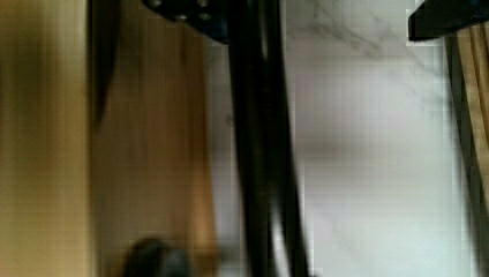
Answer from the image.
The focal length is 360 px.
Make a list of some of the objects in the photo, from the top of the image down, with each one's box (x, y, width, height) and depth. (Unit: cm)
- black glossy tube: [228, 0, 81, 277], 11.4 cm
- wooden cabinet: [0, 0, 217, 277], 10.0 cm
- black round object: [122, 238, 69, 39], 11.5 cm

